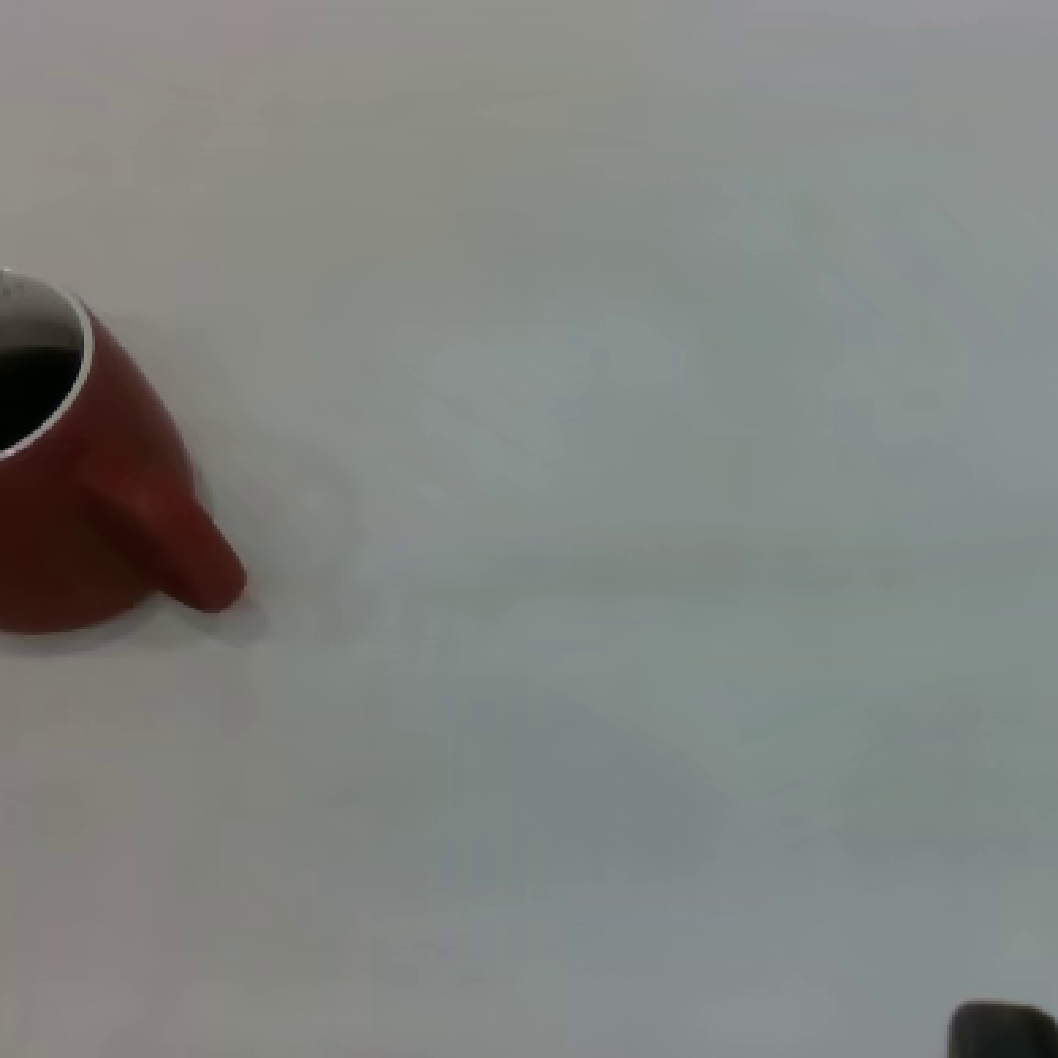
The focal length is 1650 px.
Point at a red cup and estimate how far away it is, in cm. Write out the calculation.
Location: (25, 462)
Edge pixels: (23, 278), (70, 630)
Size in pixels = sqrt((70 - 23)^2 + (630 - 278)^2) = 355 px
Physical size: about 11.4 cm
Distance from the camera = focal length * physical size / size in pixels = 1650 * 11.4 / 355 = 53.0 cm
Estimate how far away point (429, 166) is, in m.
0.67
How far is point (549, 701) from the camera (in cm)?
54.4
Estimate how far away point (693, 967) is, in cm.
49.8
